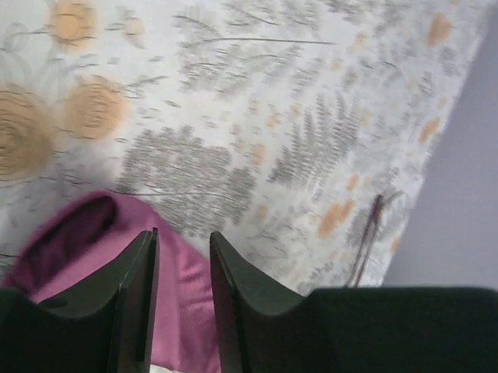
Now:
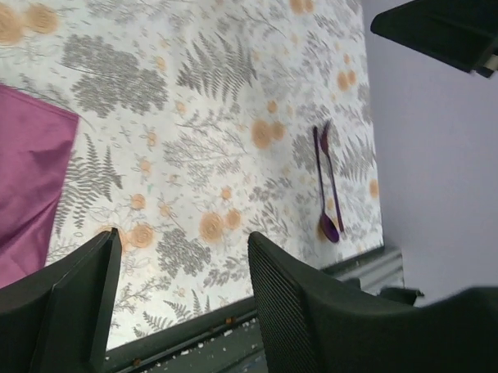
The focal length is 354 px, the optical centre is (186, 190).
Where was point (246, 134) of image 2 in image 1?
[316, 225]
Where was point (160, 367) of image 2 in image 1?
out of view
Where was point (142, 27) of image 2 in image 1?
[253, 98]
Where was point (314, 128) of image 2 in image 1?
[378, 196]
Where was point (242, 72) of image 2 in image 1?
[342, 144]
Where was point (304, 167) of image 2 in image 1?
[350, 243]
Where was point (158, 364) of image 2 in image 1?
out of view
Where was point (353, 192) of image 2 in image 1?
[377, 254]
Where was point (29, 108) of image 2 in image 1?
hidden
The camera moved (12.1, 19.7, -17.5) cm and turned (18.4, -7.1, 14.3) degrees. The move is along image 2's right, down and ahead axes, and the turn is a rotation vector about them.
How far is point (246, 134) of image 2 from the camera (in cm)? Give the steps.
Same point in image 1: (316, 225)
Lens distortion: small
With the camera's turn undone = (316, 225) rotated by (-18.4, 7.1, -14.3) degrees = (401, 307)
Disparity in y = 307 − 134 = 173 px
Pixels from centre = 307 − 190 = 117 px
Depth = (focal length × move down − pixels from centre × move ahead) / disparity = (354 × 19.7 − 117 × (-17.5)) / 173 = (6973.8 − (-2047.5)) / 173 = 9021.3 / 173 = 52.1 cm
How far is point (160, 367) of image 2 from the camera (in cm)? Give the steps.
Same point in image 1: out of view, so can't triangulate
Estimated depth ≈ 41.2 cm
